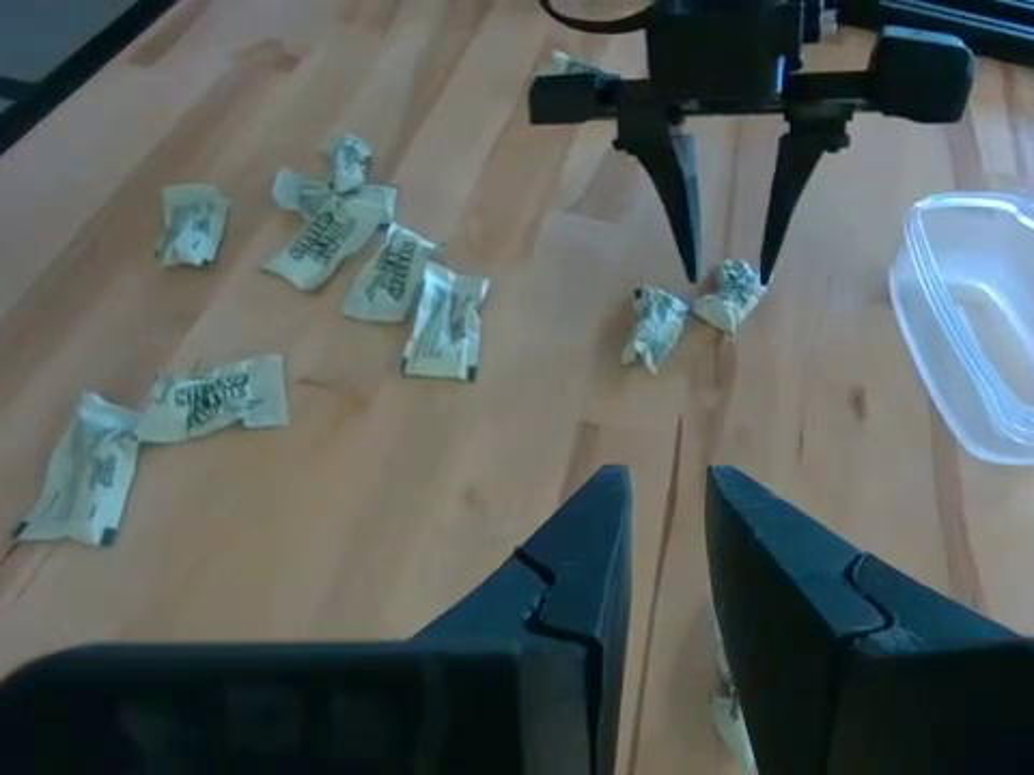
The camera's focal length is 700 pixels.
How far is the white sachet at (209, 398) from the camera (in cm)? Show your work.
Actual size ≈ 2.4 cm
Edges: (206, 375), (215, 431)
Apparent size = sqrt((215 - 206)^2 + (431 - 375)^2) = 57 px
Depth = focal length * actual size / apparent size = 700 * 2.4 / 57 = 29.5 cm
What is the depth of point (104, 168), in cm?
35.5
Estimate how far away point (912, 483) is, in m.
0.312
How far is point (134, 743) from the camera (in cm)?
3.5
